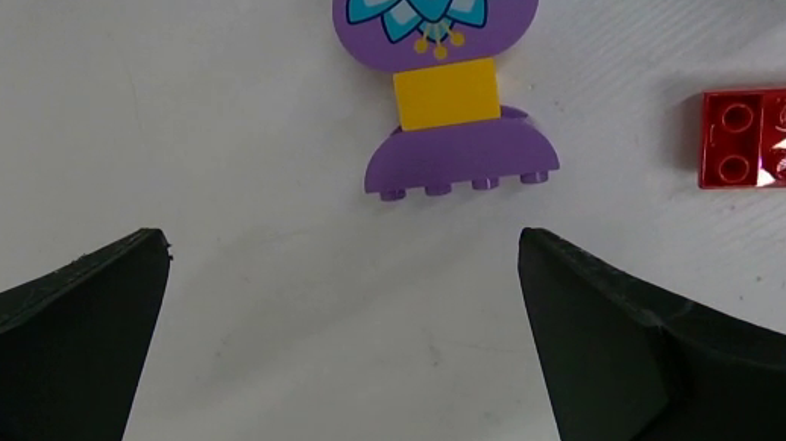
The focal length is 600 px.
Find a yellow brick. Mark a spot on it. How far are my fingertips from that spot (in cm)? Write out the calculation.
Where the fingertips would meet: at (337, 241), depth ≈ 14.9 cm
Yellow brick: at (455, 93), depth ≈ 18.6 cm
Ahead = object depth - fingertip depth = 18.6 - 14.9 = 3.7 cm
Right of the fingertips ≈ 3.5 cm
Down from the fingertips ≈ -4.2 cm
Distance = √(ahead² + right² + down²) = √(3.7² + 3.5² + (-4.2)²) = 6.6 cm
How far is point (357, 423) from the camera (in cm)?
25.7
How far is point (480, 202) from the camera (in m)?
0.223
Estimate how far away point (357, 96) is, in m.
0.223
